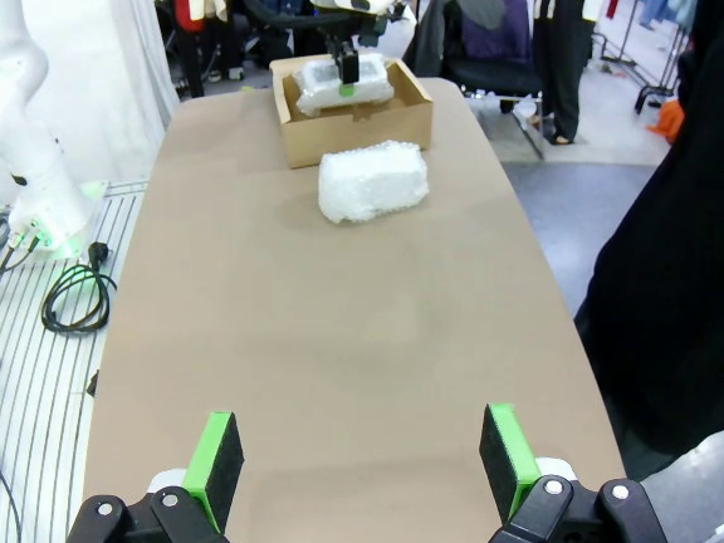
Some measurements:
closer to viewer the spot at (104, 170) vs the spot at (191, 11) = the spot at (191, 11)
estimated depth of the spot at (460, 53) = 213 centimetres
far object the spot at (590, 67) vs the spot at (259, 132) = the spot at (590, 67)
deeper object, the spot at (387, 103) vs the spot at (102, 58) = the spot at (102, 58)
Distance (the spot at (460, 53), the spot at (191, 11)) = 132 centimetres
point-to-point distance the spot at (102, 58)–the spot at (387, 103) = 135 centimetres
